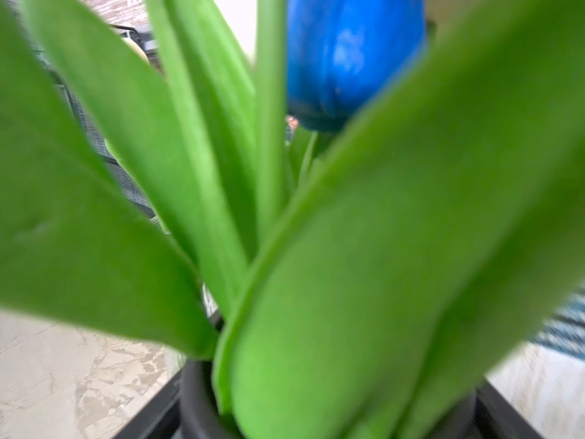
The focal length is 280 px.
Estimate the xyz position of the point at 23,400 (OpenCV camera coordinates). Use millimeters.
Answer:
(-292, 186, 351)

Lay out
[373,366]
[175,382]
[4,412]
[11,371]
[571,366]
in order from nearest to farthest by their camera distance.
[373,366] < [175,382] < [571,366] < [4,412] < [11,371]

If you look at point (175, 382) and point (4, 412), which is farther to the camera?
point (4, 412)

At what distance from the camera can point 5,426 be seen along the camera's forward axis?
0.325 meters

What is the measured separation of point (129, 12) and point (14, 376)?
0.494 m

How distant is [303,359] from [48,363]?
0.484 metres

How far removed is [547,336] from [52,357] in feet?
1.870

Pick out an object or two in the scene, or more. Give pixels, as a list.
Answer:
- blue tulip (353, 44)
- black vase (195, 401)

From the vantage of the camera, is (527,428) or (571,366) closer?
(527,428)

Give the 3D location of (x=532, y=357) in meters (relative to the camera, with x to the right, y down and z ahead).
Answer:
(0.222, 0.119, 0.234)

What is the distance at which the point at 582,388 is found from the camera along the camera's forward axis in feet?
0.706

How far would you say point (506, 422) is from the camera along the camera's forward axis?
5.7 centimetres

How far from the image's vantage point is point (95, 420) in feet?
1.052

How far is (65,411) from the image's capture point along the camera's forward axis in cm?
33.5

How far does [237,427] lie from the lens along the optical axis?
6.6cm

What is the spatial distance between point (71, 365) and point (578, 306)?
1.819 feet

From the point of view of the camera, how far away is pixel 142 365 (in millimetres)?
384

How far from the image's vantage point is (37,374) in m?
0.383
